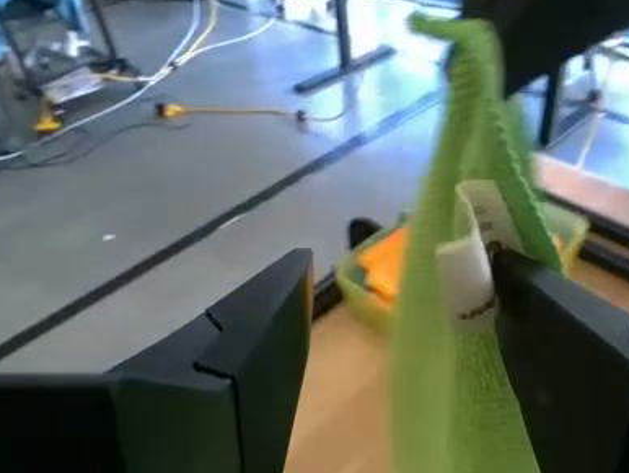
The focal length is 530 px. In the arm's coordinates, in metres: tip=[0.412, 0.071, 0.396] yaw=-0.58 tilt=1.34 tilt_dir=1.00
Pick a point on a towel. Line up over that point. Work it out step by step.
Towel: pixel (473, 216)
Where the gripper would land: (403, 315)
Gap right in the image: about 0.013 m
Gap up in the image: about 0.002 m
Image right, in the arm's axes = (cos(yaw), sin(yaw)) = (cos(-0.58), sin(-0.58)) = (0.836, -0.548)
Image up, in the arm's axes = (-sin(yaw), cos(yaw)) = (0.548, 0.836)
Move = gap right * image right + gap up * image up = 0.013 * (0.836, -0.548) + 0.002 * (0.548, 0.836) = (0.012, -0.005) m
Goal = tip + move = (0.412, 0.071) + (0.012, -0.005) = (0.424, 0.066) m
Distance to move = sqrt(0.012^2 + (-0.005)^2) = 0.013 m
Lined up already (within 0.02 m)? 0.013 < 0.02, so yes
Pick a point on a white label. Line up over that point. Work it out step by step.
White label: pixel (465, 274)
Where the gripper would land: (403, 315)
Gap right in the image: about 0.010 m
Gap up in the image: about -0.009 m, after correcting for the viewing angle (in raw pixels, the point is above the landing spot)
Image right, in the arm's axes = (cos(yaw), sin(yaw)) = (cos(-0.58), sin(-0.58)) = (0.836, -0.548)
Image up, in the arm's axes = (-sin(yaw), cos(yaw)) = (0.548, 0.836)
Move = gap right * image right + gap up * image up = 0.010 * (0.836, -0.548) + (-0.009) * (0.548, 0.836) = (0.003, -0.013) m
Goal = tip + move = (0.412, 0.071) + (0.003, -0.013) = (0.415, 0.058) m
Distance to move = sqrt(0.003^2 + (-0.013)^2) = 0.013 m
Lined up already (within 0.02 m)? 0.013 < 0.02, so yes
